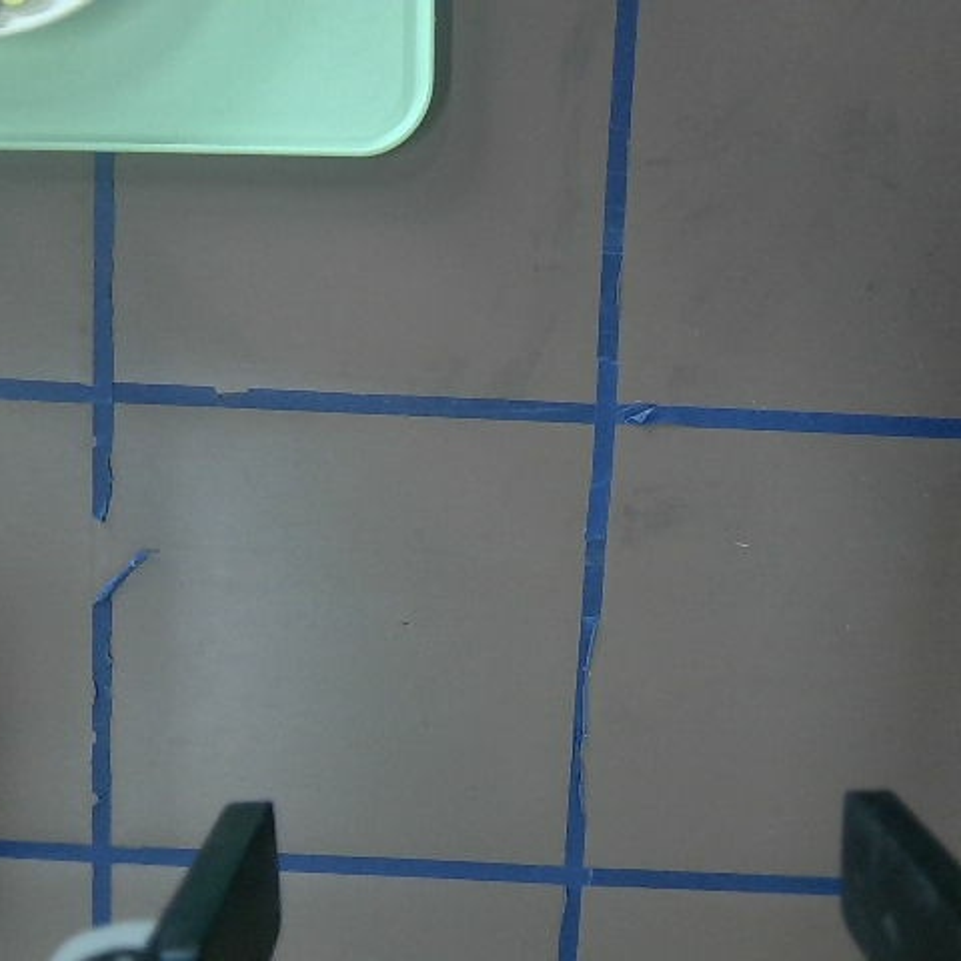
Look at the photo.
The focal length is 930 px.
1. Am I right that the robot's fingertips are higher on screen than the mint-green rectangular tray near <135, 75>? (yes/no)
No.
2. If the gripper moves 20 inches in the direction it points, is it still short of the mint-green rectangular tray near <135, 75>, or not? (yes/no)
no
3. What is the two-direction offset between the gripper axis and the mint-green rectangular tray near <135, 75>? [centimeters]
You'd move 17.7 centimeters left and 21.9 centimeters up.
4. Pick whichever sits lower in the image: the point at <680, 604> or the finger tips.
In the image, the finger tips appear lower than the point at <680, 604>.
